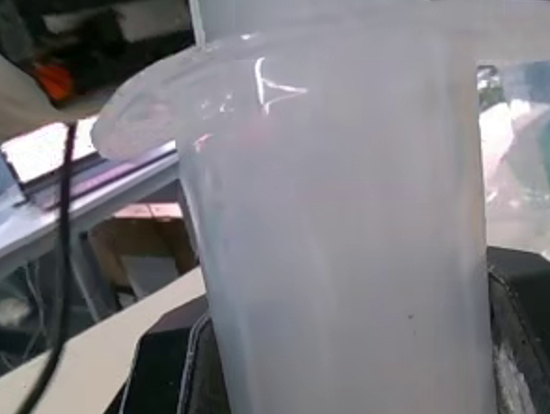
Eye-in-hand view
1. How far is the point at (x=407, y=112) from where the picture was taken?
I'd say 7.6 cm.
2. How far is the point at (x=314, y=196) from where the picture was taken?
I'd say 7.6 cm.
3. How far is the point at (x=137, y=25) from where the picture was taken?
I'd say 14.8 cm.
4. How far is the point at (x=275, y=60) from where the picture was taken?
I'd say 7.5 cm.
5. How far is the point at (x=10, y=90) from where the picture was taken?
I'd say 20.7 cm.
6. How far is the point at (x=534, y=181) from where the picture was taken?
I'd say 47.7 cm.
